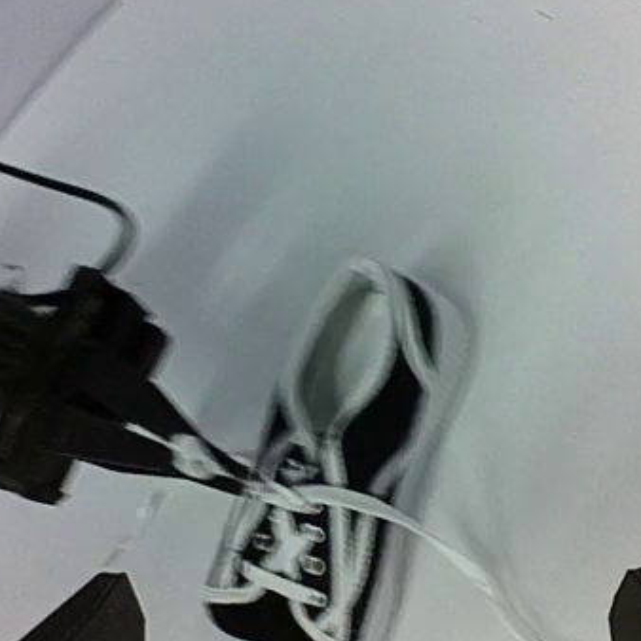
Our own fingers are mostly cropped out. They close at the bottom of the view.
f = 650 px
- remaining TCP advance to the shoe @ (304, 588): 5 inches
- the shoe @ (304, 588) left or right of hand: left
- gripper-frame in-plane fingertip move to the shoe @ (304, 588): 1 inch left; 6 inches down
